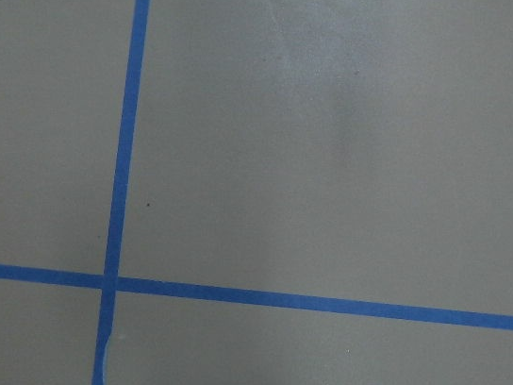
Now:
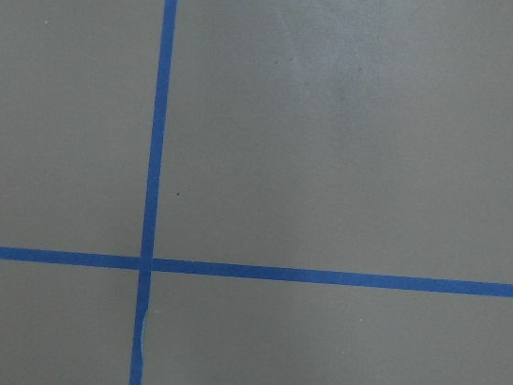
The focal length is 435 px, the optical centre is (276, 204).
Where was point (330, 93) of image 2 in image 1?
[323, 98]
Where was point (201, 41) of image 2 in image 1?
[179, 32]
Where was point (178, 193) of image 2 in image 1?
[148, 205]
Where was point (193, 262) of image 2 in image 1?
[163, 283]
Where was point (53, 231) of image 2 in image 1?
[3, 243]
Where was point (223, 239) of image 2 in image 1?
[198, 257]
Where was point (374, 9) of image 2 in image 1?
[375, 6]
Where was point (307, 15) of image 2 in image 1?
[300, 9]
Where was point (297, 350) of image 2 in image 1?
[276, 382]
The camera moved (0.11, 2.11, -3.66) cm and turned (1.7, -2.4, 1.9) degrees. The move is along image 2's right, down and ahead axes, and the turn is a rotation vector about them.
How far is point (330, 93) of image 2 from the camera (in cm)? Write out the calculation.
In image 1: (323, 98)
Lens distortion: small
Without the rotation = (323, 98) rotated by (-1.7, 2.4, -1.9) degrees = (338, 109)
Shift in y = 109 - 93 = 16 px
Pixels from centre = 109 - 204 = -95 px
Depth = (focal length * move down - pixels from centre * move ahead) / shift = (435 * 2.11 - (-95) * (-3.66)) / 16 = (917.85 - 347.7) / 16 = 570.15 / 16 = 35.6 cm
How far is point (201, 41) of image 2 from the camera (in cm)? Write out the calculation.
In image 1: (179, 32)
Lens distortion: small
Without the rotation = (179, 32) rotated by (-1.7, 2.4, -1.9) degrees = (194, 51)
Shift in y = 51 - 41 = 10 px
Pixels from centre = 51 - 204 = -153 px
Depth = (focal length * move down - pixels from centre * move ahead) / shift = (435 * 2.11 - (-153) * (-3.66)) / 10 = (917.85 - 559.98) / 10 = 357.87 / 10 = 35.8 cm
